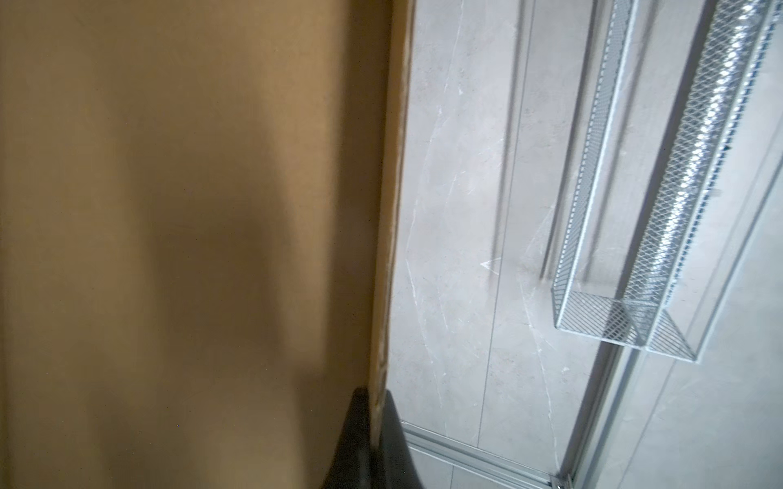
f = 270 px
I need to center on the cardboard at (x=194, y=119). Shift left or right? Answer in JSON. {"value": "left"}
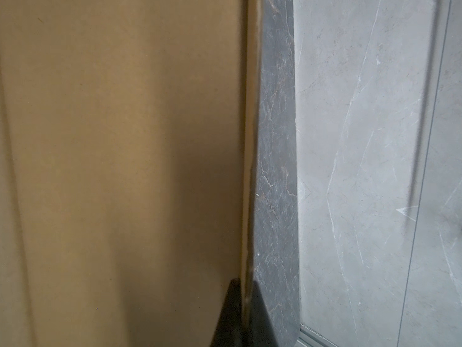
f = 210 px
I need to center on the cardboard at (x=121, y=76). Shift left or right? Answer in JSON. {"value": "left"}
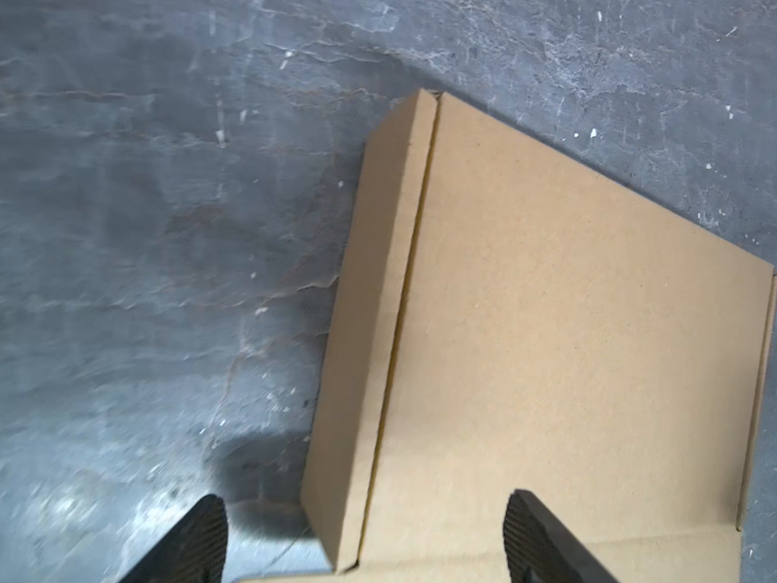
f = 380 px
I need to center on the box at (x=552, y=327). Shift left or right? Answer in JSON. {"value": "right"}
